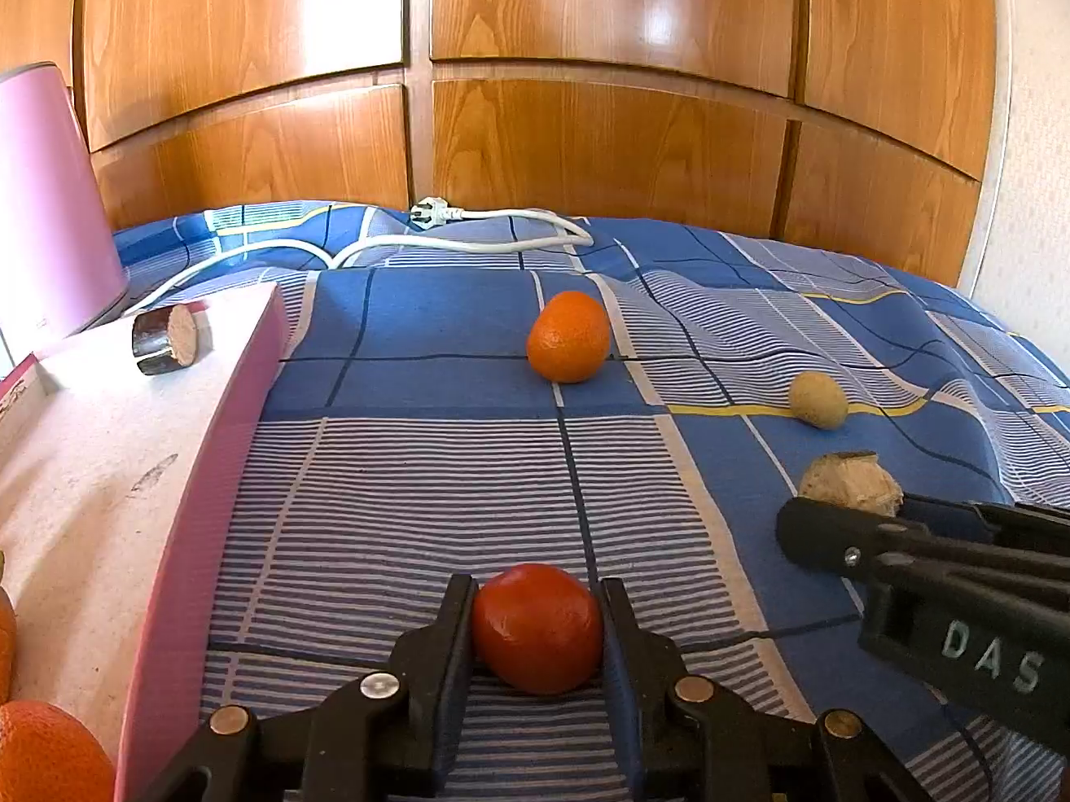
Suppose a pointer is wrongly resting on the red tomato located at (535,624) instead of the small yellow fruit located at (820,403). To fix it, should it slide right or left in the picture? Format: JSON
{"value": "right"}
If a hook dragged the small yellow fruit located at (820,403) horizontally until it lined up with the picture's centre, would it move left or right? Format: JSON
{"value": "left"}
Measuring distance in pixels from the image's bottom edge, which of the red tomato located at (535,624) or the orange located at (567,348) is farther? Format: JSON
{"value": "the orange"}
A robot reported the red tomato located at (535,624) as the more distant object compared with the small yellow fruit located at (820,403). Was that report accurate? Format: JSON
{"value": "no"}
